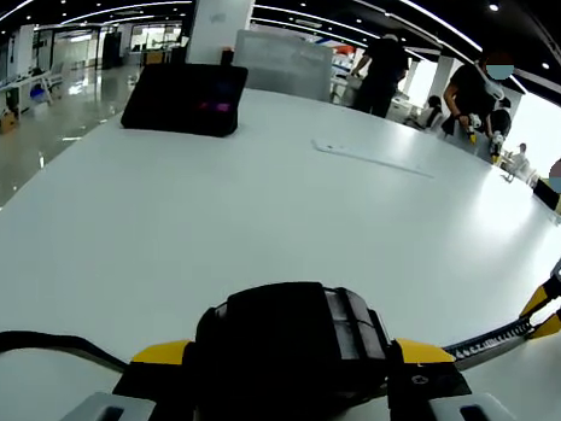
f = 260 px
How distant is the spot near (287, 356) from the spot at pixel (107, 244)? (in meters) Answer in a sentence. The estimated distance from the spot near (287, 356) to the spot at pixel (107, 244) is 0.206 m.
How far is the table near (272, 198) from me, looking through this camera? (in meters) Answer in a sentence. The depth at the table near (272, 198) is 0.304 m.
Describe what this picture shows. A close-up view over a large pale tabletop with a dark object at the bottom between yellow-and-black parts, a flat black item further back, and people in a big open indoor space behind.
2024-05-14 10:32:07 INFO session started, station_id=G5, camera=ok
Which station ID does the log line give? The station ID is G5.
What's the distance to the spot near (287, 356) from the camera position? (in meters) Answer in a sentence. From where the picture was taken, the spot near (287, 356) is about 0.068 m away.
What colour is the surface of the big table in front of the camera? White
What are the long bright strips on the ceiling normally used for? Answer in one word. Lighting
